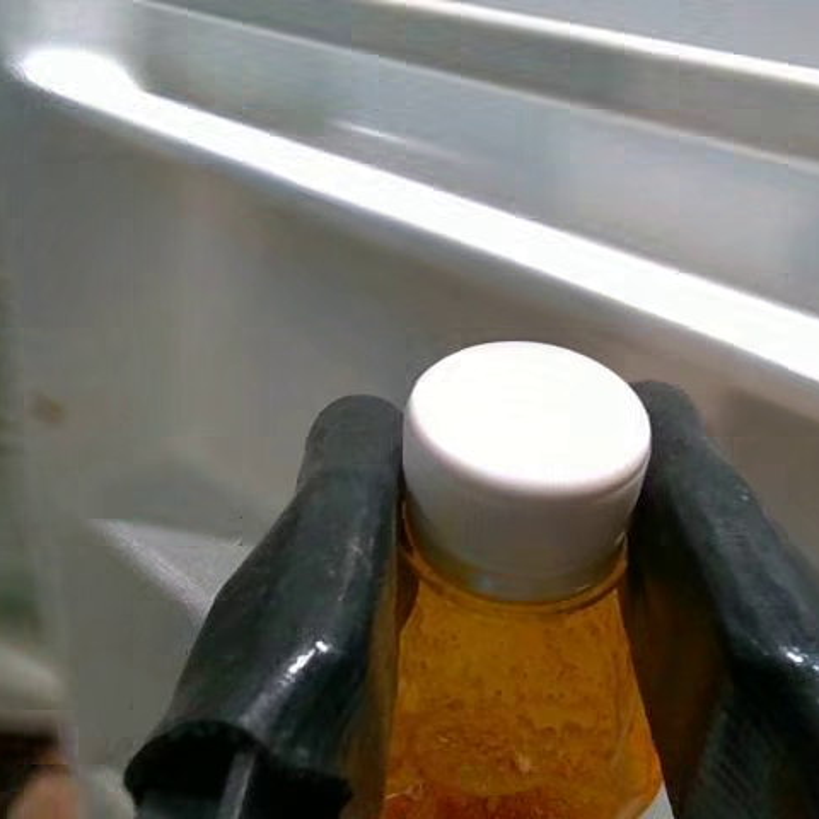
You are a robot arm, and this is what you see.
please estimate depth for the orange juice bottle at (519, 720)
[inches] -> 4 inches
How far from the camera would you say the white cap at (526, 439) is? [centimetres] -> 7 centimetres
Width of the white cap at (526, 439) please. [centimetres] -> 3 centimetres
